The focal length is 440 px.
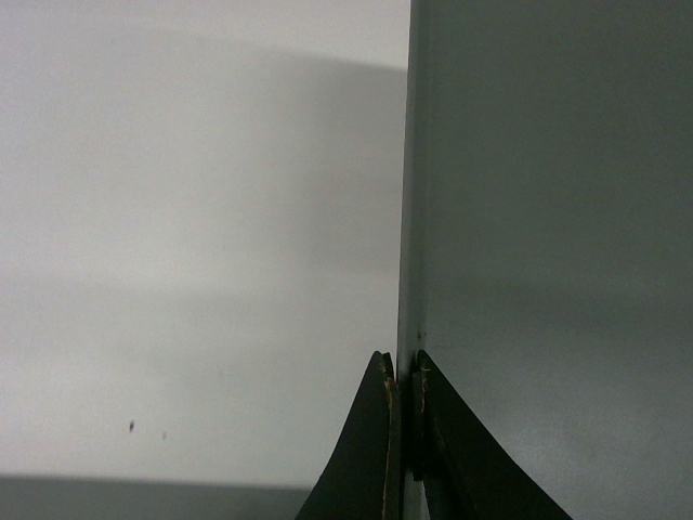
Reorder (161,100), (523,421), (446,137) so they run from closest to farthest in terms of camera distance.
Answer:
(523,421), (446,137), (161,100)

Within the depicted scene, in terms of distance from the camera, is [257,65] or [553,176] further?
[257,65]

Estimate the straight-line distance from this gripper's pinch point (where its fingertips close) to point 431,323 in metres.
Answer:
0.019

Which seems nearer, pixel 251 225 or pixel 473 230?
pixel 473 230

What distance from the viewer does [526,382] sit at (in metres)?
0.105

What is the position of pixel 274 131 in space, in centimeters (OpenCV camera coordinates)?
(-5.1, -8.4, 26.5)

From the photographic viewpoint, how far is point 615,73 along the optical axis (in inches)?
5.47

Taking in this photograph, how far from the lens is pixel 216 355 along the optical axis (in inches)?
8.67

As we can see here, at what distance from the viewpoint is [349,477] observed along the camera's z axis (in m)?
0.065

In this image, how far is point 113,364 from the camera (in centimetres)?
21.4

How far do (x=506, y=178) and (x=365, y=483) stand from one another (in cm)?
9.3

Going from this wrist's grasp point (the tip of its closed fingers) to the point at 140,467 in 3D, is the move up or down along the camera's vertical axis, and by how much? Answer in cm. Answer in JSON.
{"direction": "down", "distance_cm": 7.1}

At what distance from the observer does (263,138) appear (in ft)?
0.863

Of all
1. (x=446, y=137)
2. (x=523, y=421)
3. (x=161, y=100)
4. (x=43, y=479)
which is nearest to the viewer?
(x=523, y=421)

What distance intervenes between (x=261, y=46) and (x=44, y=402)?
23.9 cm

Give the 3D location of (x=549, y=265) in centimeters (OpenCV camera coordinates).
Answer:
(5.1, -0.1, 11.5)

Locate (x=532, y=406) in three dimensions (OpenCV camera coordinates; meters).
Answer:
(0.042, 0.033, 0.104)

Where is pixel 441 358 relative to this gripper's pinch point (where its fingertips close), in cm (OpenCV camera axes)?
(1.2, -0.1, 0.7)

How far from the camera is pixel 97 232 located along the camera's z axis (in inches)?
9.21

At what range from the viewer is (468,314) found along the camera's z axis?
110 millimetres

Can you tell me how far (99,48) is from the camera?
0.270m

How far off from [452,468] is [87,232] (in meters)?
0.236

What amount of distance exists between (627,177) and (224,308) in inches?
7.33

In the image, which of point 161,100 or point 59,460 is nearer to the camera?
point 59,460

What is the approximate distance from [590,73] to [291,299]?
16.6 centimetres

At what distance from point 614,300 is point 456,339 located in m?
0.047

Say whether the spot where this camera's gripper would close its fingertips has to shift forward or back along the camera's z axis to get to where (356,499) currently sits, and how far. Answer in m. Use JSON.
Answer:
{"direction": "back", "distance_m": 0.039}
